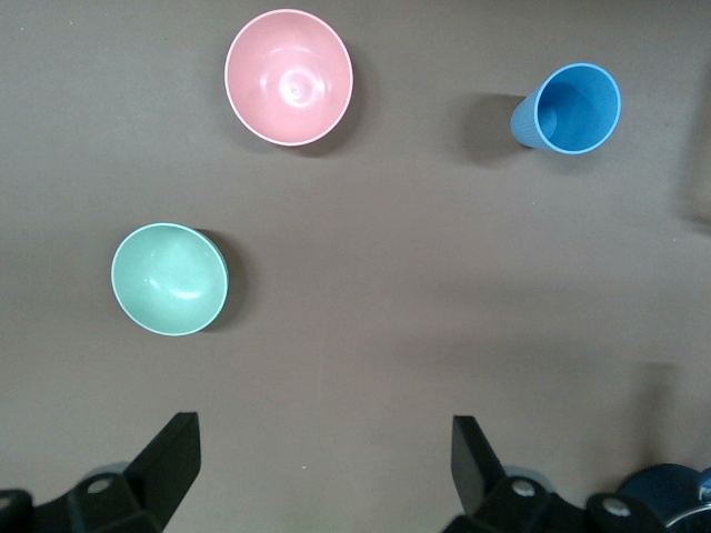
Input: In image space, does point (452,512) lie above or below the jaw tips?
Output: below
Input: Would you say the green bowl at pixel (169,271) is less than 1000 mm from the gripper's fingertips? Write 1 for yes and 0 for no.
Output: 1
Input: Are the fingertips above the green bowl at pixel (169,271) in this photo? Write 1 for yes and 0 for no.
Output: 0
